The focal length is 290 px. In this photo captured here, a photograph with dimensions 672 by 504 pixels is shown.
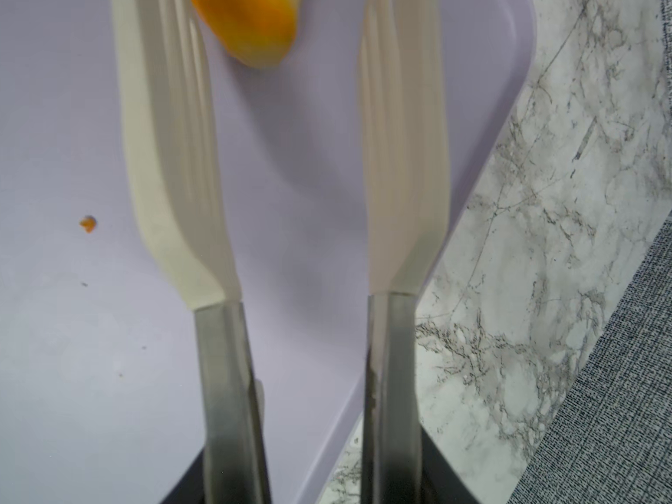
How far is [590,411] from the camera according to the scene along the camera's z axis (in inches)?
18.12

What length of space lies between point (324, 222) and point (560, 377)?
42.0 cm

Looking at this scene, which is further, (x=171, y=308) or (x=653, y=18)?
(x=653, y=18)

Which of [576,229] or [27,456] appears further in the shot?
[576,229]

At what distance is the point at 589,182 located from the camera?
0.309 m

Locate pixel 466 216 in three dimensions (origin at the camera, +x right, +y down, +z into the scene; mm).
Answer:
(97, -25, 224)

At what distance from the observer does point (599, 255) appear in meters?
0.367

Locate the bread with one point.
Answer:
(251, 26)

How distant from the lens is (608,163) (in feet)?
1.051

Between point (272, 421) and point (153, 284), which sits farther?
point (272, 421)

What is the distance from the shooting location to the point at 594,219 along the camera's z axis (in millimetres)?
336

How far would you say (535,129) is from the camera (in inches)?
9.51

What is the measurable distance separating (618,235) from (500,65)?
32.1cm

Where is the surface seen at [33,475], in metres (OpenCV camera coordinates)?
(-0.129, 0.089, 0.120)

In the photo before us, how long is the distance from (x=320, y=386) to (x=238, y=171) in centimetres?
13.2

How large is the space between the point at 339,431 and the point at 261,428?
0.156m

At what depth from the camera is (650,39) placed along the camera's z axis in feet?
0.982

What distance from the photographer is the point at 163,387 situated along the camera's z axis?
138 mm
